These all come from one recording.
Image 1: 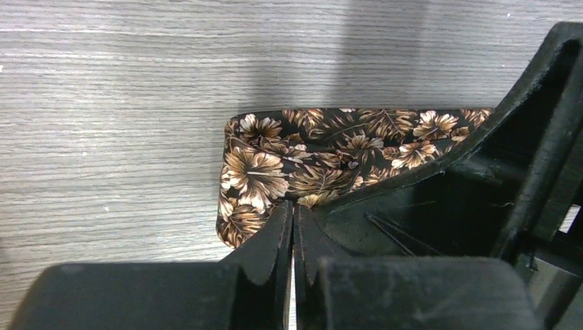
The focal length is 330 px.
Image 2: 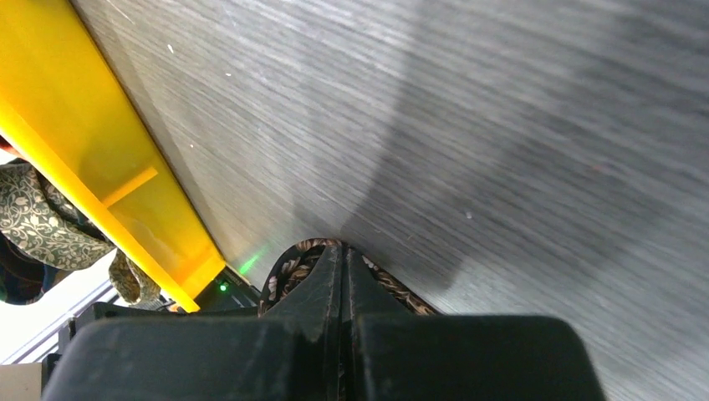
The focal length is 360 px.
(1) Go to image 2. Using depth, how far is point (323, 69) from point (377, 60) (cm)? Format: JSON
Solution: {"estimate_cm": 1.8}
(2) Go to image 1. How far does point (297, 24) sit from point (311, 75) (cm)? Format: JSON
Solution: {"estimate_cm": 2.4}
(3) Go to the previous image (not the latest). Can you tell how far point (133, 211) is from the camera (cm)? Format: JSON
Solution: {"estimate_cm": 17.3}
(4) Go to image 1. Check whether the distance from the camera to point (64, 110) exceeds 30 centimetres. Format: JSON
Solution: {"estimate": false}
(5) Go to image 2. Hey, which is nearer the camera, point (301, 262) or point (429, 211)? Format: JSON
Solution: {"estimate": "point (429, 211)"}
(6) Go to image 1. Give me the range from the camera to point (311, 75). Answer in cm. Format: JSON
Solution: {"estimate_cm": 16.4}
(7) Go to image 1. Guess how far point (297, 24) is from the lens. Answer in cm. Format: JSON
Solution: {"estimate_cm": 15.4}
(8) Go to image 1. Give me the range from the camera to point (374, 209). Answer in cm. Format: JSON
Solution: {"estimate_cm": 12.6}
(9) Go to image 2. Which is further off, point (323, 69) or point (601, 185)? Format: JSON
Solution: {"estimate": "point (323, 69)"}
